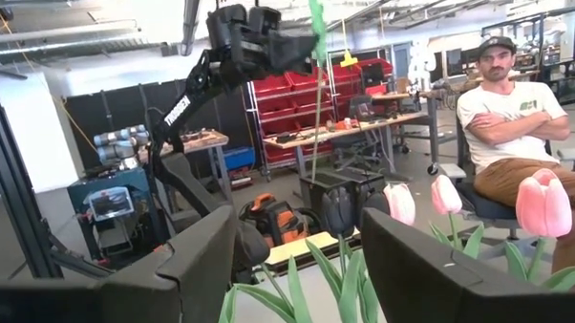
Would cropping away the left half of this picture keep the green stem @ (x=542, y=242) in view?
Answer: yes
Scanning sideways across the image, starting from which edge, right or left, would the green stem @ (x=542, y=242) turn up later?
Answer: left
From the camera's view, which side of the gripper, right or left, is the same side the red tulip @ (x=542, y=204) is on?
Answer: right
